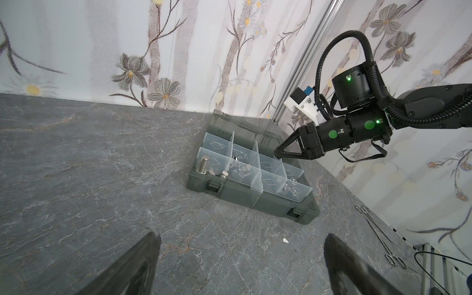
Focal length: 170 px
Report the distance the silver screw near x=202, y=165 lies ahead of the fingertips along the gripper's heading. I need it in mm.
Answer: The fingertips would come level with the silver screw near x=202, y=165 after a forward move of 227mm.
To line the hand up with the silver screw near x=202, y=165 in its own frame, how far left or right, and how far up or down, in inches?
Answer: The alignment correction needed for the silver screw near x=202, y=165 in the gripper's frame is 3.1in left and 4.0in down.
